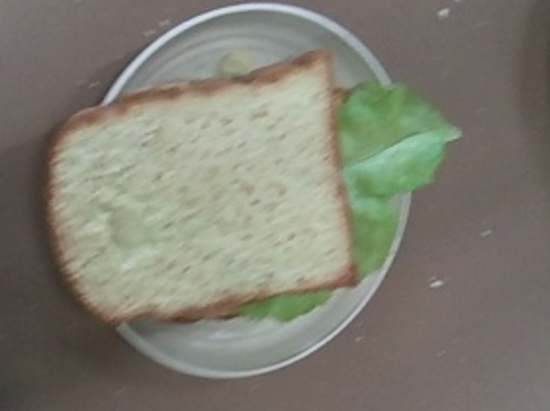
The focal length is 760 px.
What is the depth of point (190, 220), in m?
0.368
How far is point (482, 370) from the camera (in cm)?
54.5
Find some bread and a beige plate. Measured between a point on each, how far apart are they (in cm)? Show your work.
Bread: at (194, 196), depth ≈ 36.5 cm
Beige plate: at (265, 34), depth ≈ 39.6 cm
Offset across the image ≈ 9.6 cm
Depth offset = 39.6 - 36.5 = 3.1 cm
Straight-line distance = sqrt(offset across the image^2 + depth offset^2) = sqrt(9.6^2 + 3.1^2) = 10.1 cm
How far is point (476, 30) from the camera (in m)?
0.461
